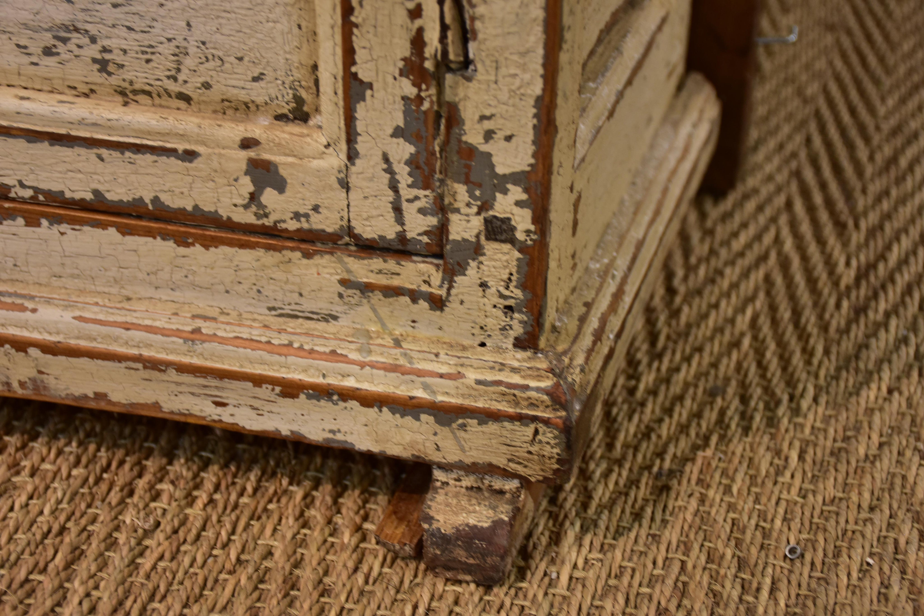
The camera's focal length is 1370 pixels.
Planning a pinch grasp: is the wooden foot at 475,524 narrower than the 0.2 m finger gap? Yes
I want to know how far the wooden edge trim at 602,279 is from the camera. In meters, please. Around 0.941 m
How far back from the lens is the wooden shim wedge (meters)? Around 0.915 m
Please tell me the depth of the wooden foot at 475,524 as seen from the camera. In meters, please. Around 0.868 m
